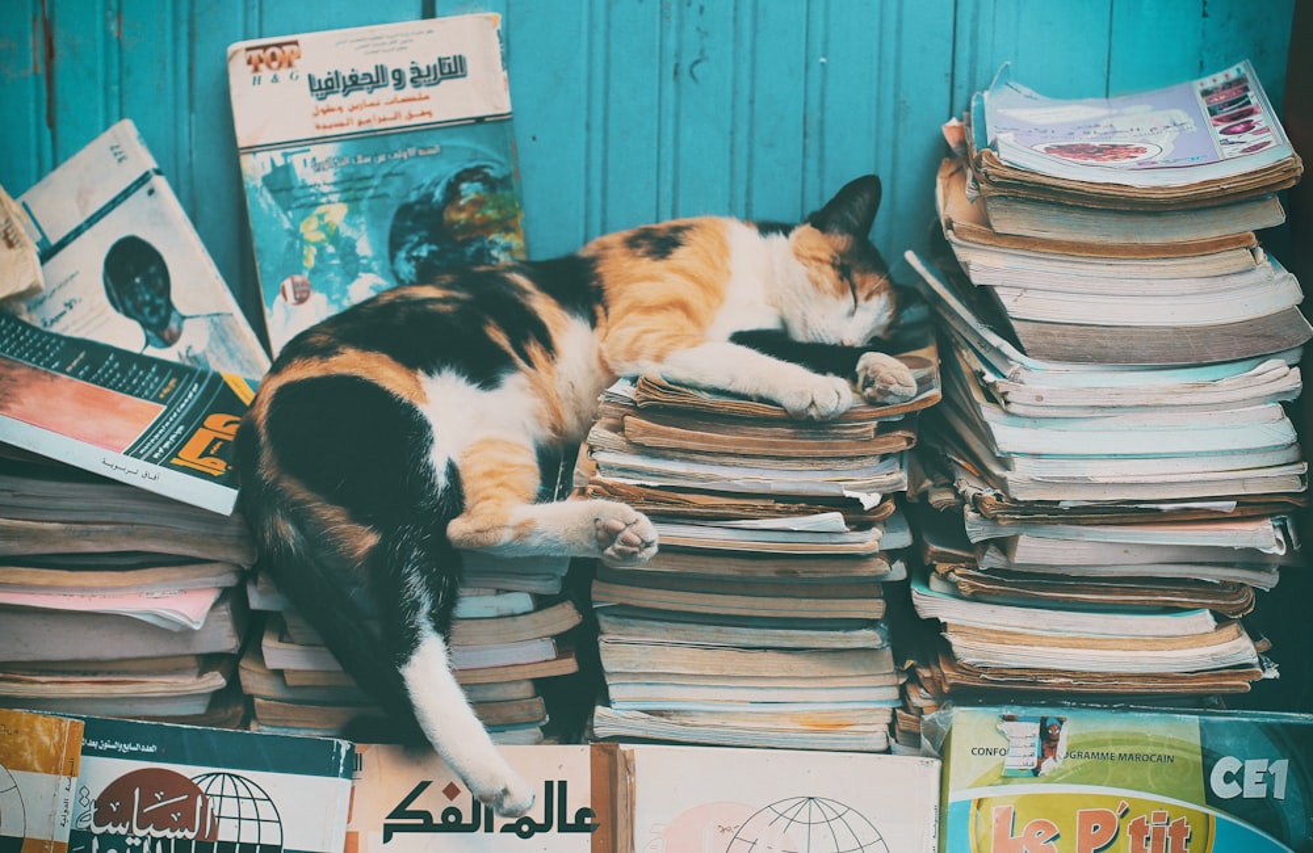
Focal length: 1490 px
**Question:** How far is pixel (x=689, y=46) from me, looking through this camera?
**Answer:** 107.8cm.

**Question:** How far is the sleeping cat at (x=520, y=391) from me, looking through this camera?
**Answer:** 102.3cm.

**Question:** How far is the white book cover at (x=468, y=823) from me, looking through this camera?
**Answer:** 93.5cm.

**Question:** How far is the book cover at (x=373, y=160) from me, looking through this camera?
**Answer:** 108.4cm.

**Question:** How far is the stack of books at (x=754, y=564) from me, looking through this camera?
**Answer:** 95.0cm.

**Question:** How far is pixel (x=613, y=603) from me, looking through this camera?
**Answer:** 95.6cm.

